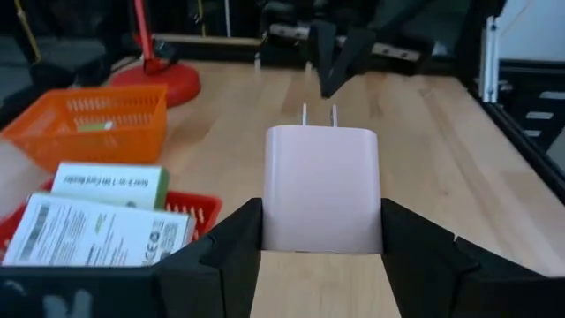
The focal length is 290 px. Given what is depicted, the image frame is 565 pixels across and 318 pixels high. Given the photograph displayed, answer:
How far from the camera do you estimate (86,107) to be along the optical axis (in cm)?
38.8

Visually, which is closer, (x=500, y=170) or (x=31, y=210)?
(x=31, y=210)

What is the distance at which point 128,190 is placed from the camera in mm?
216

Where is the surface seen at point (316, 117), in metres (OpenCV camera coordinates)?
(0.049, -0.068, 0.444)

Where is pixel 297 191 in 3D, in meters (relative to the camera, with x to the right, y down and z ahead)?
(0.004, 0.009, 0.092)

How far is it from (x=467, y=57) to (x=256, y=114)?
437mm

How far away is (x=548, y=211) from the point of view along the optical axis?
0.300m

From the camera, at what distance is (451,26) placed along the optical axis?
1.890ft

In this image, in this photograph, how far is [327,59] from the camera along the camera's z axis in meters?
0.293

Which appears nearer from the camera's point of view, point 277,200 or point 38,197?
point 277,200

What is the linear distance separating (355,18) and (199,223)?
0.854 ft

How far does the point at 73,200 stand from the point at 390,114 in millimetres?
422

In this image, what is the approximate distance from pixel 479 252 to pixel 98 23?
9.143ft

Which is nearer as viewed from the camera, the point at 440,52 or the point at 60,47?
the point at 440,52

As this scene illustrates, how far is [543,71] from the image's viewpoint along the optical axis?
0.558 metres

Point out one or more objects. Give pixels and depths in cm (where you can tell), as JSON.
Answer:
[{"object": "orange basket", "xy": [93, 124]}, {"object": "red mesh basket", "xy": [196, 208]}, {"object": "pale pink plug-in charger cube", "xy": [322, 187], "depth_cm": 9.3}]

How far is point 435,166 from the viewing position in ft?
1.162

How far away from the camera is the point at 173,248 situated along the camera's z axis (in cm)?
18.6
